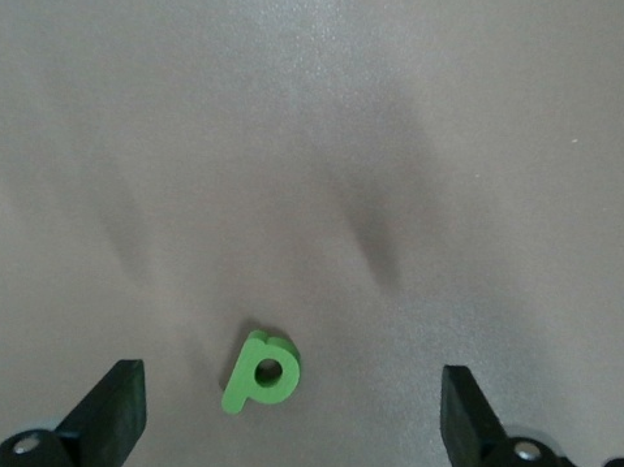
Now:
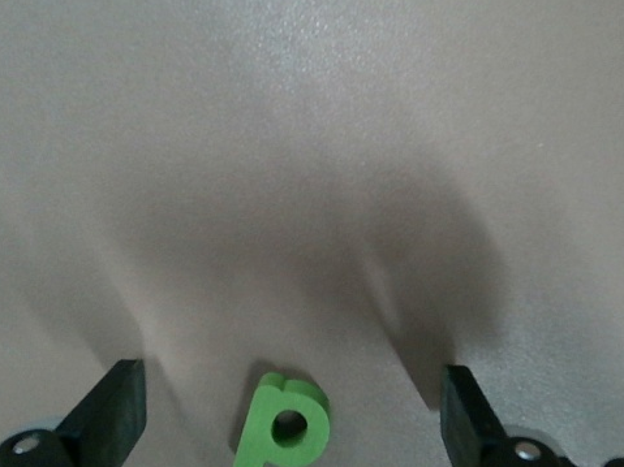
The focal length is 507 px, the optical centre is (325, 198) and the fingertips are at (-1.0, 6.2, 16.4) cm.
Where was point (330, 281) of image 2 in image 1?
[310, 264]
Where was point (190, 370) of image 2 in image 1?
[194, 323]
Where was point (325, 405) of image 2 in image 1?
[297, 357]
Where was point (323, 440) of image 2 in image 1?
[293, 384]
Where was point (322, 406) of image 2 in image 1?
[295, 358]
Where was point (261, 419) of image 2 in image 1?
[247, 364]
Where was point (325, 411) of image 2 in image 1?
[297, 362]
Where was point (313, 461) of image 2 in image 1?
[284, 399]
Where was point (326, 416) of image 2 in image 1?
[297, 366]
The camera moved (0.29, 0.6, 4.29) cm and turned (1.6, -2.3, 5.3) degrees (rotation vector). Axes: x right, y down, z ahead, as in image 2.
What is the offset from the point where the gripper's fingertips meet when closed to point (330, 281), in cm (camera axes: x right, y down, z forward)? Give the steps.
In image 1: (310, 264)
Lens distortion: small
Without the rotation = (310, 264) rotated by (-1.6, 2.3, -5.3) degrees = (337, 279)
Shift in x = 337 - 330 = 7 px, too small to triangulate
Depth ~ 14.7 cm
Right of the camera = (x - centre x) * depth / focal length = (330 - 325) * 14.7 / 507 = 0.1 cm
Down from the camera = (y - centre y) * depth / focal length = (281 - 198) * 14.7 / 507 = 2.4 cm
Offset = (right, down, depth) - fingertips = (0.1, 2.4, 14.7) - (-1.0, 6.2, 16.4) = (1.1, -3.8, -1.7) cm
Between the fingers? no
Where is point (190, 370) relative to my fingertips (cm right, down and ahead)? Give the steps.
In image 1: (194, 323)
Lens distortion: small
Without the rotation = (194, 323) rotated by (-1.6, 2.3, -5.3) degrees = (227, 348)
Shift in x = 227 - 190 = 37 px
Pixels from centre = 227 - 325 = -98 px
Depth = (focal length * move right - pixels from centre * move ahead) / shift = (507 * 0.29 - (-98) * 4.29) / 37 = (147.03 - (-420.42)) / 37 = 567.45 / 37 = 15.3 cm
Right of the camera = (x - centre x) * depth / focal length = (190 - 325) * 15.3 / 507 = -4.1 cm
Down from the camera = (y - centre y) * depth / focal length = (370 - 198) * 15.3 / 507 = 5.2 cm
Offset = (right, down, depth) - fingertips = (-4.1, 5.2, 15.3) - (-1.0, 6.2, 16.4) = (-3.1, -1.0, -1.1) cm
Between the fingers? maybe
